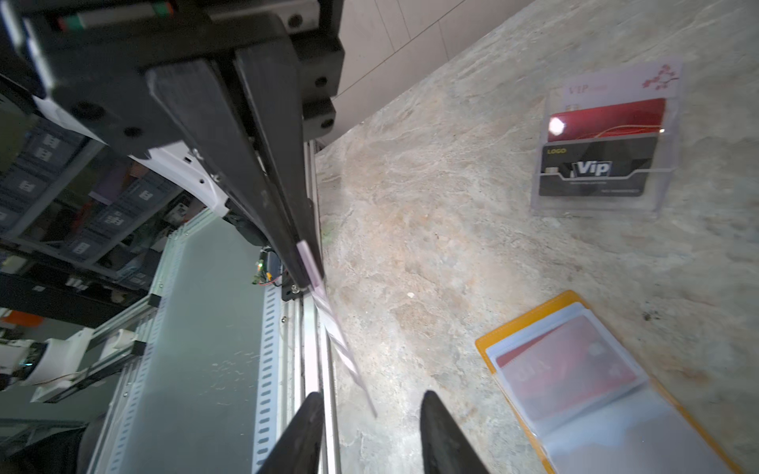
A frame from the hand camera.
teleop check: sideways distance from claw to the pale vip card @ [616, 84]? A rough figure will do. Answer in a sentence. The off-center distance of the pale vip card @ [616, 84] from the gripper centerline is 25 cm right.
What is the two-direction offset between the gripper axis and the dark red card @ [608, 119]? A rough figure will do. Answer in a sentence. To center the dark red card @ [608, 119] on the tool axis, the gripper moves 24 cm right and 8 cm up.
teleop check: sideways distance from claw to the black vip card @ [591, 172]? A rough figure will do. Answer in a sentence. The off-center distance of the black vip card @ [591, 172] from the gripper centerline is 23 cm right.
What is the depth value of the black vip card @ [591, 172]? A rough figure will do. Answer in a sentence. The depth of the black vip card @ [591, 172] is 27 cm.
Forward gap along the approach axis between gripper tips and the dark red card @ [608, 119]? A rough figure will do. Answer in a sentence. Along the gripper's pointing direction, the dark red card @ [608, 119] lies ahead of the fingertips by 22 cm.
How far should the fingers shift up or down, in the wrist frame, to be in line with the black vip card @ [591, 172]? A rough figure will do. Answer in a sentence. Measured in the wrist cam image, the black vip card @ [591, 172]'s vertical distance from the end effector's aim line is 4 cm up.
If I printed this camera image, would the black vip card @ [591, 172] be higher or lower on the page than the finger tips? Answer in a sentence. In the camera image, the black vip card @ [591, 172] appears higher than the finger tips.
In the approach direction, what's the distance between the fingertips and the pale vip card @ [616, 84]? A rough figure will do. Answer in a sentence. Along the gripper's pointing direction, the pale vip card @ [616, 84] lies ahead of the fingertips by 24 cm.
